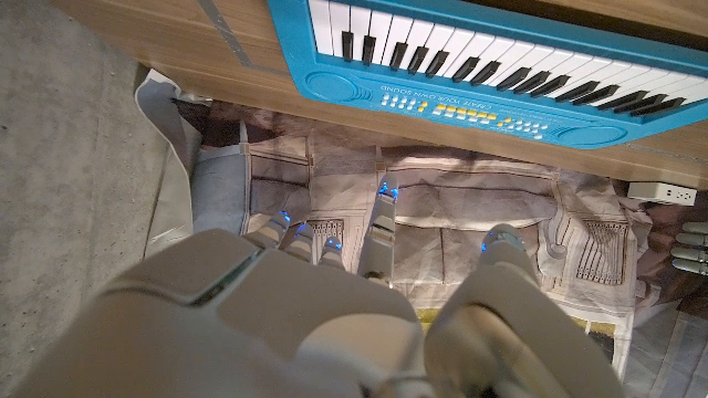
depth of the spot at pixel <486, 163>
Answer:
72.5 cm
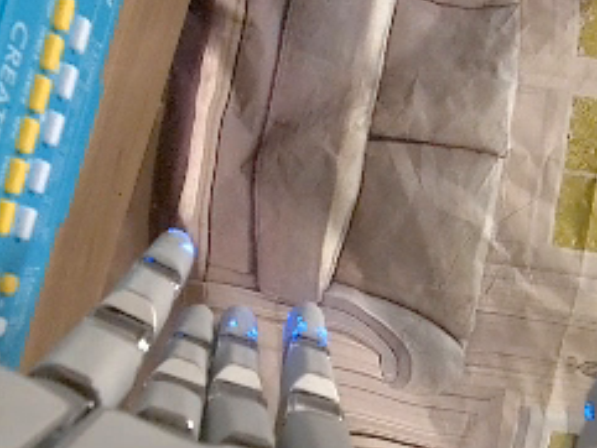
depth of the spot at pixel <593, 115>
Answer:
60.5 cm
